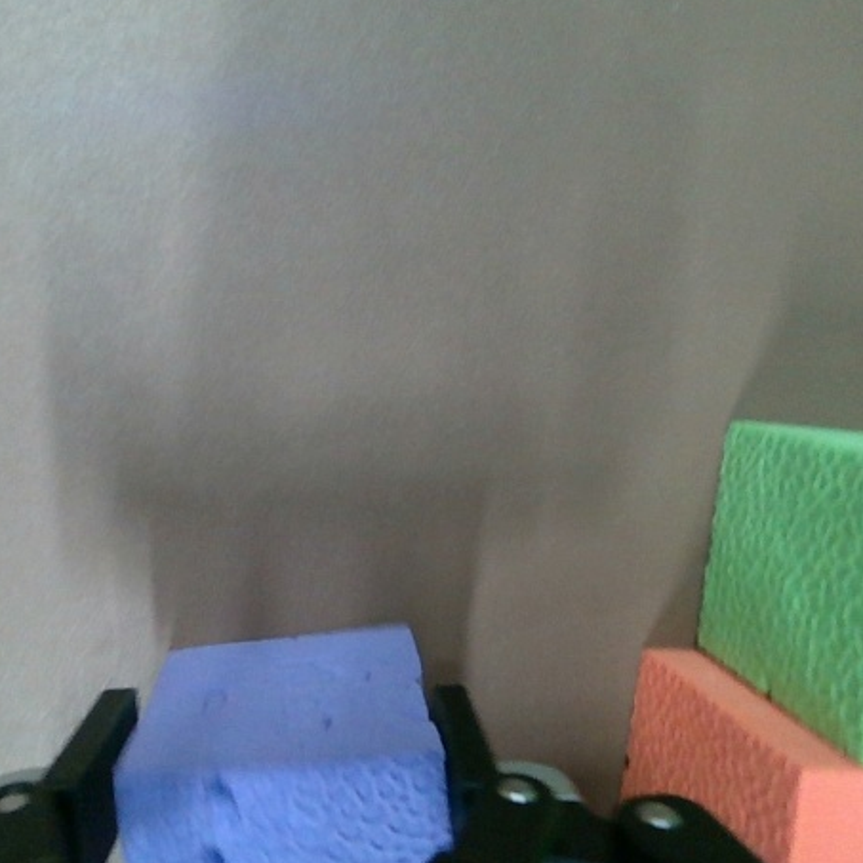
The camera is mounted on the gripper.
Moving sideways, through which edge could the orange block at (x=730, y=768) leave the frame only after the longer trip: right or left?
(A) left (B) right

A

After a vertical cut through the gripper's center, which piece, right or left, should I keep to hold on to the orange block at (x=730, y=768)?
(A) left (B) right

B

From which side should air be blown at the green block at (x=835, y=587) to move it away from the photo's middle, right or left?
(A) right (B) left

B

